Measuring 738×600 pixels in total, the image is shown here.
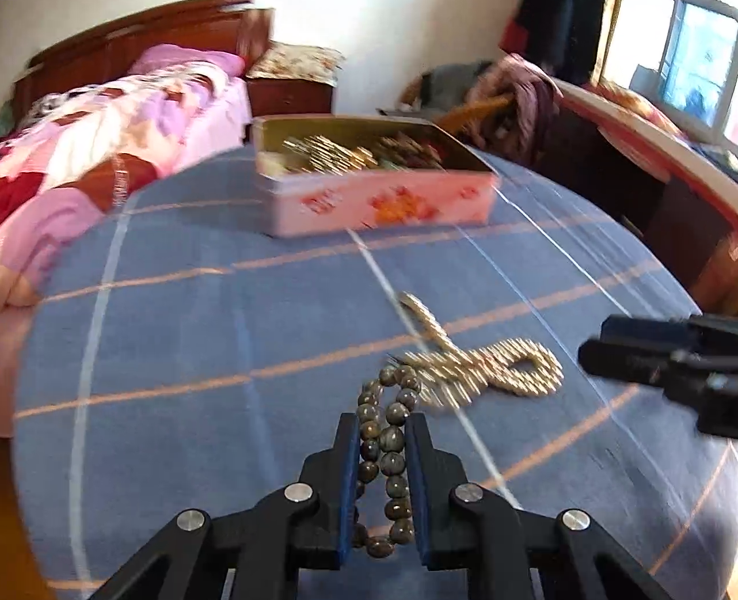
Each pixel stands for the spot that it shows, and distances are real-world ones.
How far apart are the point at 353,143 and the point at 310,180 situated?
0.559 ft

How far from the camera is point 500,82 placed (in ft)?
3.271

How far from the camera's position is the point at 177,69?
1.303 m

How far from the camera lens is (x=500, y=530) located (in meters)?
0.059

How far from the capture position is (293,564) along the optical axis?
58 mm

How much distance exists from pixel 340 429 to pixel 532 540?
0.219 ft

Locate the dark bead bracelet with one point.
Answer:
[384,443]

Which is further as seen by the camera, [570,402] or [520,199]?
[520,199]

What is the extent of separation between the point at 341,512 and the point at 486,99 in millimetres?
1306

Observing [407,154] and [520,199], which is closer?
[407,154]

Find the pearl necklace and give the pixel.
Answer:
(485, 365)

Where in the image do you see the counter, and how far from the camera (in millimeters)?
[174,340], 170 millimeters

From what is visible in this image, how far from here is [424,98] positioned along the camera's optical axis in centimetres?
142.4

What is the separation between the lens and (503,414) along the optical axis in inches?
6.36

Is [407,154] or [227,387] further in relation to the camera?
[407,154]

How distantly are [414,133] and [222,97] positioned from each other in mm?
1464

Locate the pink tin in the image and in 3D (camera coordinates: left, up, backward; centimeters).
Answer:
[376, 190], at (-0.5, 8.1, -25.4)

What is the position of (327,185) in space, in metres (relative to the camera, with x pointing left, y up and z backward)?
(0.029, 0.081, -0.239)

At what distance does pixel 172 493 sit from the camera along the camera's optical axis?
11.0 centimetres

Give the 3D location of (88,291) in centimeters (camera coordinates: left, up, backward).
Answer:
(18.7, 1.1, -18.2)

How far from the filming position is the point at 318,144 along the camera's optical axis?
30.2 cm
